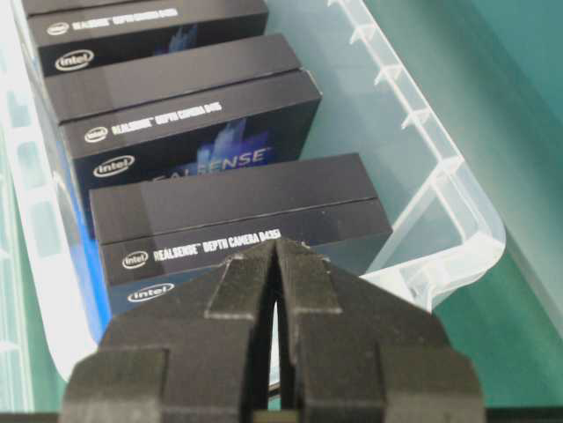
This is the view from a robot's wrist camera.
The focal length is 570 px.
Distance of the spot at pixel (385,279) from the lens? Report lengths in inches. 9.4 inches
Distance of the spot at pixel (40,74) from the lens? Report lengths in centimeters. 31.9 centimeters
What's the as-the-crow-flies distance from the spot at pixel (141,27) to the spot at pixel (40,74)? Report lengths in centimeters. 6.3 centimeters
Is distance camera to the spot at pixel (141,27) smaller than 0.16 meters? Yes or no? no
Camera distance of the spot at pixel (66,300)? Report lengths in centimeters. 20.1 centimeters
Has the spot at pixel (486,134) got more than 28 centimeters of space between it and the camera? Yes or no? yes
